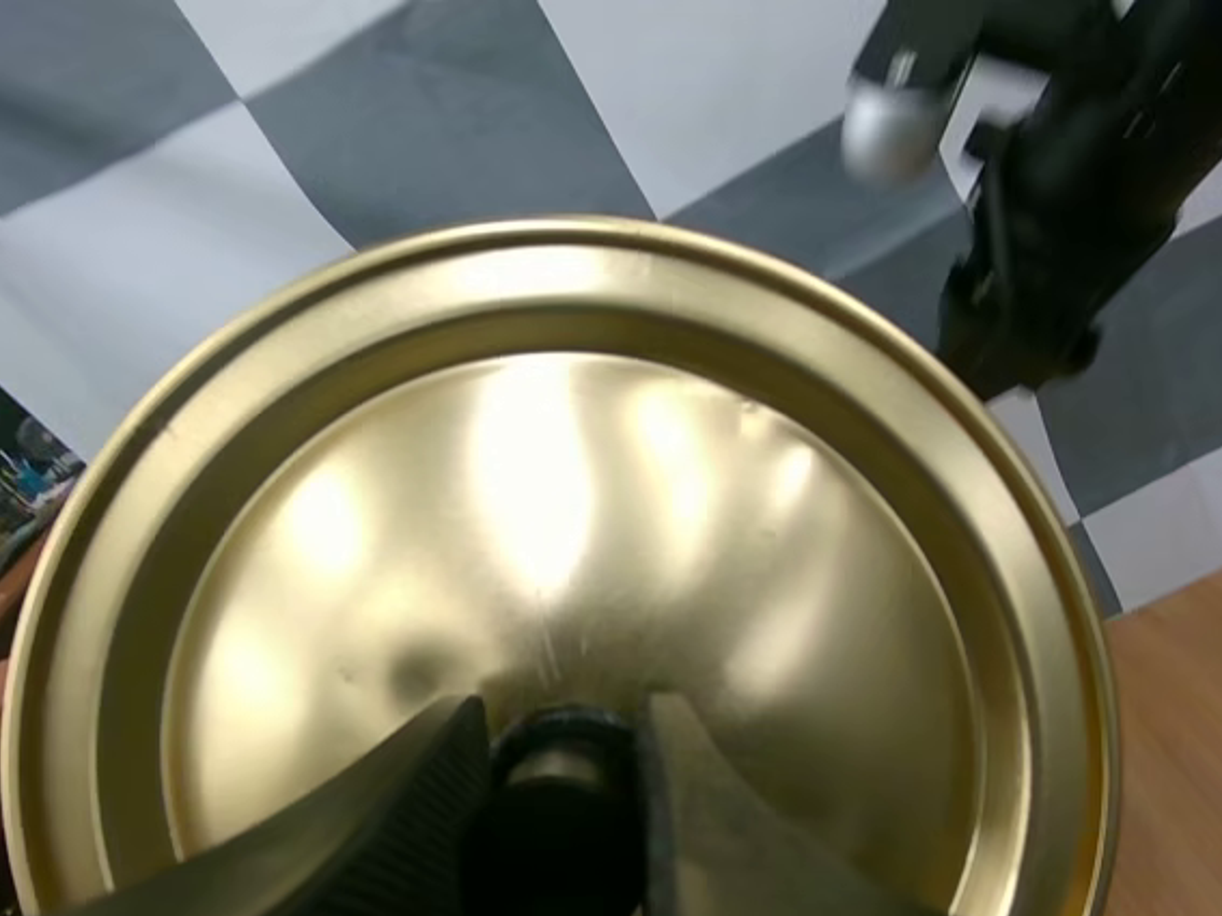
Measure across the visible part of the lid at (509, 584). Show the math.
Actual span ~ 18.0 cm
Endpoints: (52, 539), (1103, 644)
Span in the image = sqrt((1103 - 52)**2 + (644 - 539)**2) = 1056 px
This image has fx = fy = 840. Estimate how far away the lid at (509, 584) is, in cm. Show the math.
Distance from the camera = focal length * actual span / span in the image = 840 * 18.0 / 1056 = 14.3 cm
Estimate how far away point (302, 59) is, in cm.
43.1
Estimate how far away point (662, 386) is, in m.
0.152
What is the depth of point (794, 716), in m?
0.150
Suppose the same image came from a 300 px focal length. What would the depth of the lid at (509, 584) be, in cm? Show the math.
Distance from the camera = focal length * actual span / span in the image = 300 * 18.0 / 1056 = 5.1 cm
